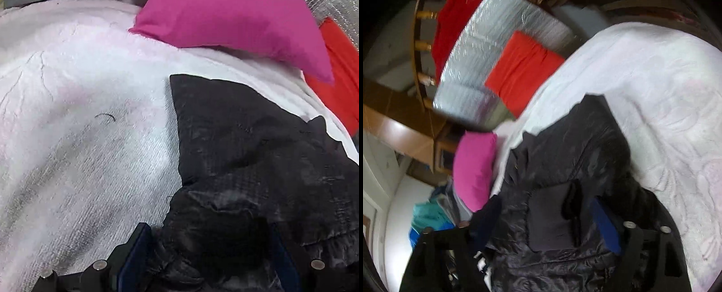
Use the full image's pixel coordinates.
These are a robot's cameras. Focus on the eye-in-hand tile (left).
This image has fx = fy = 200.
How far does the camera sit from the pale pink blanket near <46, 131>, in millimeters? 136 mm.
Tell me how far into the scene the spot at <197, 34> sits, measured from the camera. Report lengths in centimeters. 27 cm.
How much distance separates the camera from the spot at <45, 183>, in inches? 5 in.
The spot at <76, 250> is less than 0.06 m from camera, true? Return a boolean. False
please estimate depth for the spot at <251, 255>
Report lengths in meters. 0.10 m.
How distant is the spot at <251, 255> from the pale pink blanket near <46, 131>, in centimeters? 18 cm.
